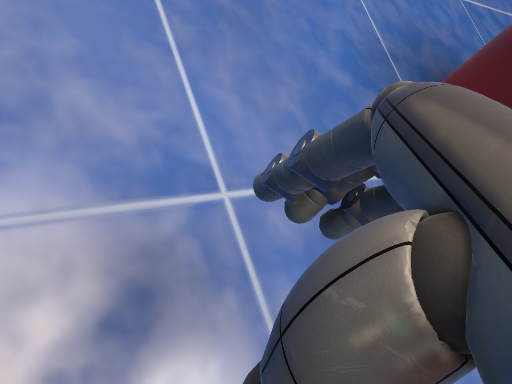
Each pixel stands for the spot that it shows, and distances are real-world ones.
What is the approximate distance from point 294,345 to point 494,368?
40 millimetres

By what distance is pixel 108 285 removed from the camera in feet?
0.93

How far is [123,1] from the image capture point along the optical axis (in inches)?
15.29

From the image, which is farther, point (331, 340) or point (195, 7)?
point (195, 7)

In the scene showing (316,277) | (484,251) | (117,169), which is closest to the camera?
(484,251)

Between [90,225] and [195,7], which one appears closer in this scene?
[90,225]

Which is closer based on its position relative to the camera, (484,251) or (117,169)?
(484,251)

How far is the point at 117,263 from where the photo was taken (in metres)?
0.29

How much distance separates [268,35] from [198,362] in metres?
0.33

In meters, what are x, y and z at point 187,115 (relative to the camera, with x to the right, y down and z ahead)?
(-0.054, -0.060, 0.374)

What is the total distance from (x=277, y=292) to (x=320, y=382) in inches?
10.14

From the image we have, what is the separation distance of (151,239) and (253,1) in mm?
297

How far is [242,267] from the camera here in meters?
0.34

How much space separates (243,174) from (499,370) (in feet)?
1.04

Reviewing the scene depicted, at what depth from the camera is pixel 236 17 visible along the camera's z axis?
0.46 meters

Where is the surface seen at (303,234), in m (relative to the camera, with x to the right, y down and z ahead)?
(0.039, 0.035, 0.389)

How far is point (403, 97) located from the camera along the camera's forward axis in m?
0.13

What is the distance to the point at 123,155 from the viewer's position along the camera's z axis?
326mm

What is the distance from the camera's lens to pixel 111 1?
0.38 m

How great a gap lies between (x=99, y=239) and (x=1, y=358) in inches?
3.25

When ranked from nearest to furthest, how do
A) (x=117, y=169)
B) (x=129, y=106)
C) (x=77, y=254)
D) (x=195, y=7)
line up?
(x=77, y=254), (x=117, y=169), (x=129, y=106), (x=195, y=7)

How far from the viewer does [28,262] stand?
10.37 inches

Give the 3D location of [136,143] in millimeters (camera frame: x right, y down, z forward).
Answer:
(-84, -34, 337)
